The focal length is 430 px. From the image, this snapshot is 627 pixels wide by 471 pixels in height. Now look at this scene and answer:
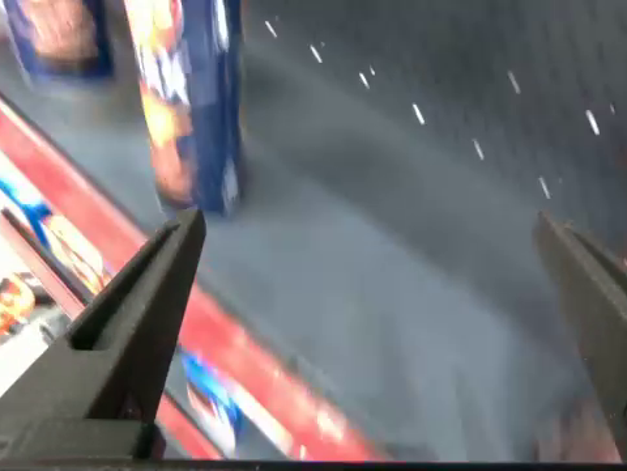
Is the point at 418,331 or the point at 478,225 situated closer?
the point at 418,331

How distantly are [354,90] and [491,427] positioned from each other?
14.96 inches

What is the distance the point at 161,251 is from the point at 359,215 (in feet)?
0.95

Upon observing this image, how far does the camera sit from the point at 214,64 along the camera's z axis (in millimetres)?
257

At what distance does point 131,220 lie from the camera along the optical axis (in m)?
0.34

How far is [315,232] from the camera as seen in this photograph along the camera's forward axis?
1.189 ft

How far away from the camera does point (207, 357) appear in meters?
0.31

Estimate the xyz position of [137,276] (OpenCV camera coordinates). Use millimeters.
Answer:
(-39, 9, 98)

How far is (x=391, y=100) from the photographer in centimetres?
47.7

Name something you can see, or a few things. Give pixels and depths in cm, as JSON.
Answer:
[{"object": "upright can", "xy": [193, 105], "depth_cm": 27.1}]

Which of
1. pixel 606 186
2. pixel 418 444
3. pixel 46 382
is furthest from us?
pixel 606 186

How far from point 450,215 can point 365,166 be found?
0.319 feet

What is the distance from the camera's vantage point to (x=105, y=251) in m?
0.36

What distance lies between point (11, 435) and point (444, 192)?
0.40 m

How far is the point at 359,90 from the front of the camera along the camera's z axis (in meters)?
0.50

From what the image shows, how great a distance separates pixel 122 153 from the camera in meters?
0.39

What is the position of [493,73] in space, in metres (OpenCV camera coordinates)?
(0.177, -0.159, 0.409)

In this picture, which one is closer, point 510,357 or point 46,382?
point 46,382
